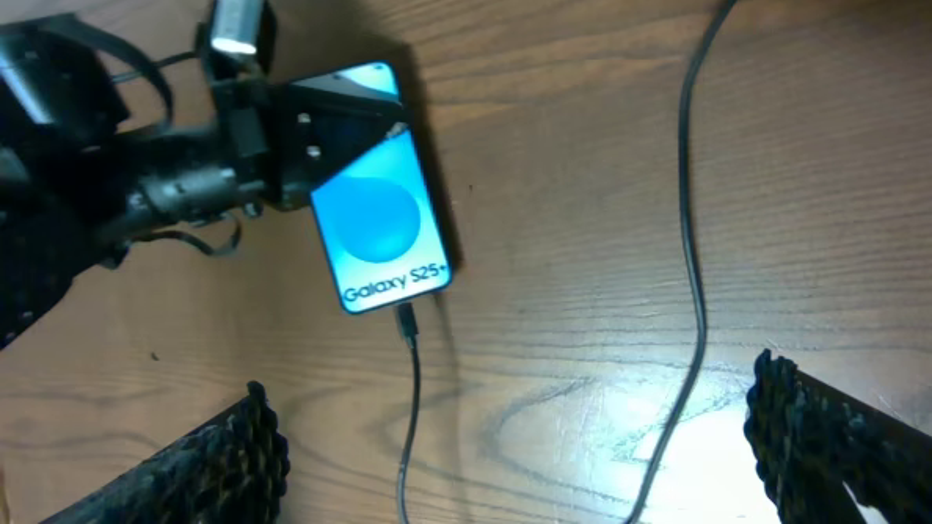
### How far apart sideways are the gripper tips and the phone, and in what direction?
Maybe 0.080 m left.

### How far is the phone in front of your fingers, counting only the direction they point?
It's 0.240 m.

